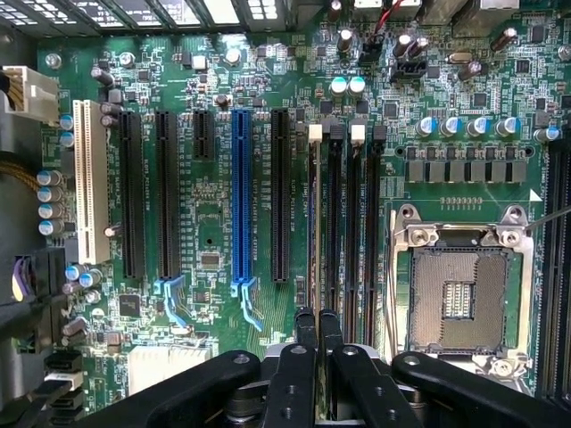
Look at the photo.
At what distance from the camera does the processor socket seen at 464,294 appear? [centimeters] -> Depth: 18.7 centimeters.
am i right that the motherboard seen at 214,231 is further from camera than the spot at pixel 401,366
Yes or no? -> yes
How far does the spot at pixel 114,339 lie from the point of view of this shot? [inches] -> Somewhere near 7.9 inches.
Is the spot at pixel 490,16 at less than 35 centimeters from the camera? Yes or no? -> yes
